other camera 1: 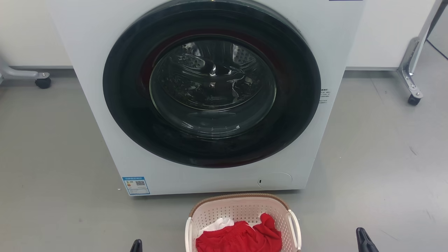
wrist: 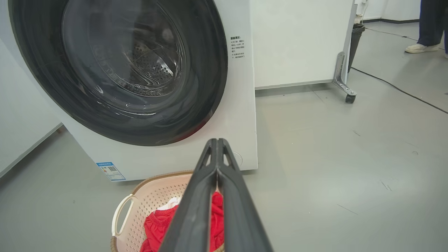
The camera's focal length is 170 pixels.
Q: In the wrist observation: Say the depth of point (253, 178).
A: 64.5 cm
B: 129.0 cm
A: A: 64.5 cm
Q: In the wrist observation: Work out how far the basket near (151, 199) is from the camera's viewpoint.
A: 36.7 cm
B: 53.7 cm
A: B: 53.7 cm
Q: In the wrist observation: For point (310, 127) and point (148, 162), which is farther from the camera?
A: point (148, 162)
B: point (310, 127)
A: B: point (310, 127)
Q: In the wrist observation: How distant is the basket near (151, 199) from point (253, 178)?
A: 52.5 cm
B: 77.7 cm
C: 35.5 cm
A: C: 35.5 cm
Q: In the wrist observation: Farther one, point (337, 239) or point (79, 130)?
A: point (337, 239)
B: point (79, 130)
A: B: point (79, 130)
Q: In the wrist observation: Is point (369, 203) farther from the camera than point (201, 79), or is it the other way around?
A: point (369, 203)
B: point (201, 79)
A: A: point (369, 203)
